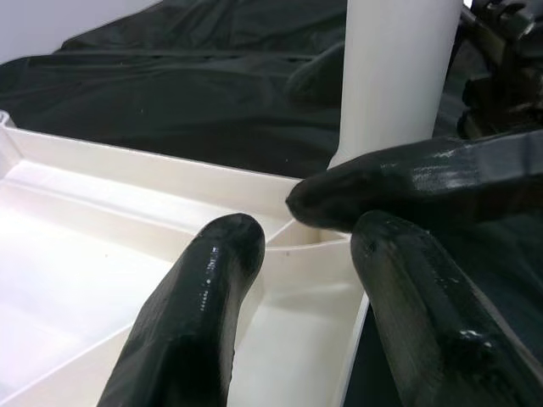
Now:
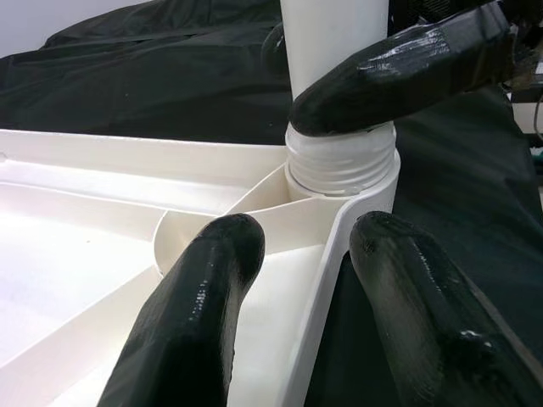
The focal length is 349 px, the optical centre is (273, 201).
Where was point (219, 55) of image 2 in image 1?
[238, 82]
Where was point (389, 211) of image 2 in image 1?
hidden
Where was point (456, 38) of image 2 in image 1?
moved
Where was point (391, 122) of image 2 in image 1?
moved
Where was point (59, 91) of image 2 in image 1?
[74, 98]
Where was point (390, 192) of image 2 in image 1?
hidden
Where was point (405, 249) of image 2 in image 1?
on the gripper
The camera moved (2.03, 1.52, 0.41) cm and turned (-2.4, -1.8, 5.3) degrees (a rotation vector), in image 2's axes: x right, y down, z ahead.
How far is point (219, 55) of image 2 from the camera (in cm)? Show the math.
Match in image 1: (238, 82)
Lens distortion: small
Without the rotation = (238, 82) rotated by (2.4, 1.8, -5.3) degrees = (237, 69)
Disparity in x = 237 - 219 = 18 px
Pixels from centre = 237 - 273 = -36 px
Depth = (focal length · move right - pixels from centre · move ahead) / disparity = (349 · 2.03 - (-36) · 0.41) / 18 = (708.47 - (-14.76)) / 18 = 723.23 / 18 = 40.2 cm
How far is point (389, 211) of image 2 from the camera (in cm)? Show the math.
Match in image 1: hidden, so can't triangulate
Depth ≈ 17.3 cm
